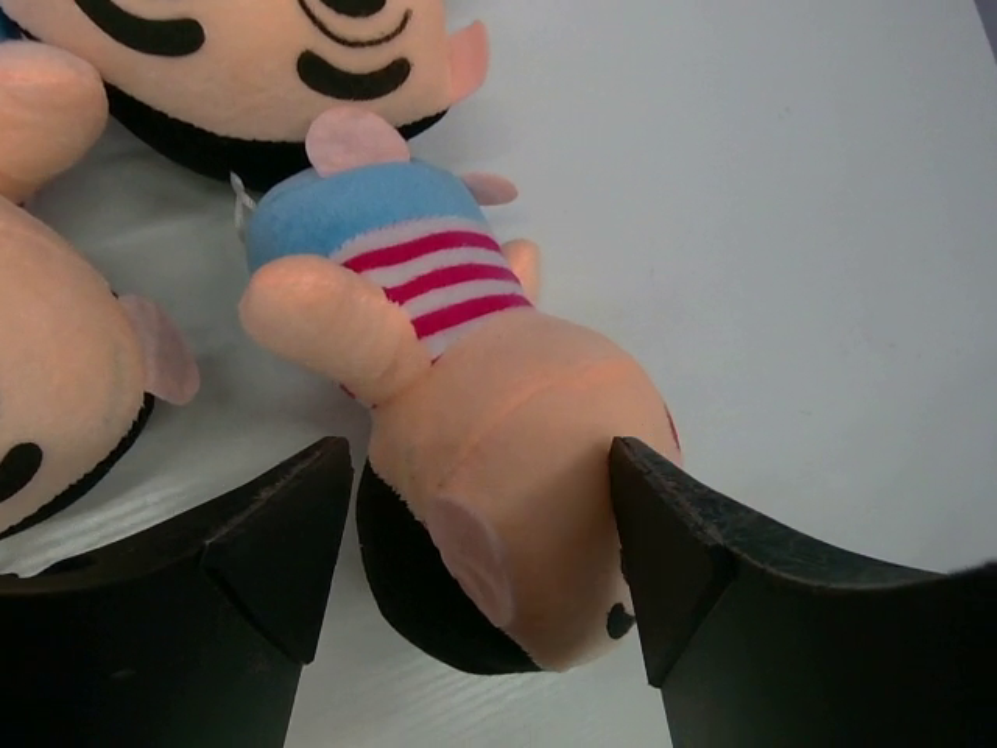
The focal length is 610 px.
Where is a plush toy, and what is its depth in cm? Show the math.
Position in the image: (385, 287)
Edge pixels: (331, 112), (595, 655)
Span in pixels = √((595 − 331)² + (655 − 112)²) = 604 px
True span ≈ 15.6 cm
Depth = focal length × true span / span in pixels = 610 × 15.6 / 604 = 15.8 cm
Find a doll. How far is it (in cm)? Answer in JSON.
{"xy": [220, 84], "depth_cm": 15.9}
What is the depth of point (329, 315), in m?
0.134
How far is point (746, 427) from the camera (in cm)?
29.0
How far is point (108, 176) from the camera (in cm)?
20.9
